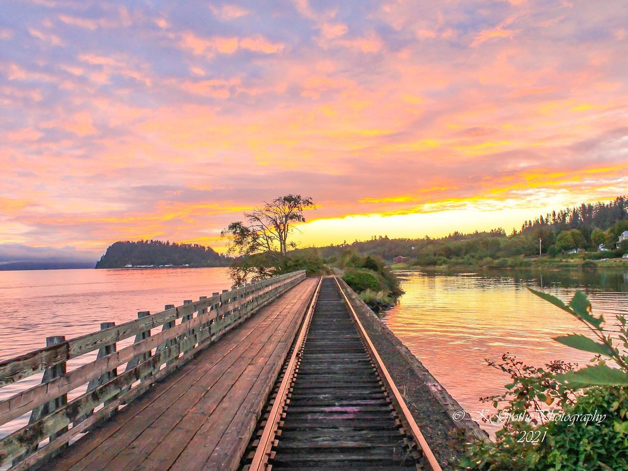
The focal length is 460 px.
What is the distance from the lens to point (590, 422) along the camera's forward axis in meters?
4.35

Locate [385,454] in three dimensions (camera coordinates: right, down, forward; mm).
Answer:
(833, 2547, 5312)

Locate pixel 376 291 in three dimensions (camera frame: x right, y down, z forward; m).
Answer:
(5.75, 5.24, 42.43)

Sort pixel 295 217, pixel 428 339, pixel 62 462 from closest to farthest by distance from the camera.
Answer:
pixel 62 462
pixel 428 339
pixel 295 217

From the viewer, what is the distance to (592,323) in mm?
671

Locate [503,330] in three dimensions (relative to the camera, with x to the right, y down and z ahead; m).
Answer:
(9.29, 4.69, 22.50)

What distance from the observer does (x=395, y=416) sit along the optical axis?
6401mm

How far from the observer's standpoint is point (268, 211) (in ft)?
176

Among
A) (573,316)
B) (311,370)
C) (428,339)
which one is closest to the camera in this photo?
(573,316)

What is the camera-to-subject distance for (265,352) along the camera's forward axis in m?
10.3

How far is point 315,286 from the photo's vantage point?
3544cm

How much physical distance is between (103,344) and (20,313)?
138 feet

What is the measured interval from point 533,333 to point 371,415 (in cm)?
1780

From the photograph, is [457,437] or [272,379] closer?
[457,437]

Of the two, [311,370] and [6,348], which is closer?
[311,370]

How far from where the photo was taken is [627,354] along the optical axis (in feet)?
15.8

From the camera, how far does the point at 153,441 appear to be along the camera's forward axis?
17.6 ft

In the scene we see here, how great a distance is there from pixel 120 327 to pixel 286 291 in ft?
75.9

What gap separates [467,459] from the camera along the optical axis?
198 inches

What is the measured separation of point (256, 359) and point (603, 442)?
21.9ft

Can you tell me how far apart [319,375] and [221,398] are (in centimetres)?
268

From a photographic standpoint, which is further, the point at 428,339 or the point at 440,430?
the point at 428,339

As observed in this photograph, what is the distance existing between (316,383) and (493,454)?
4044 millimetres
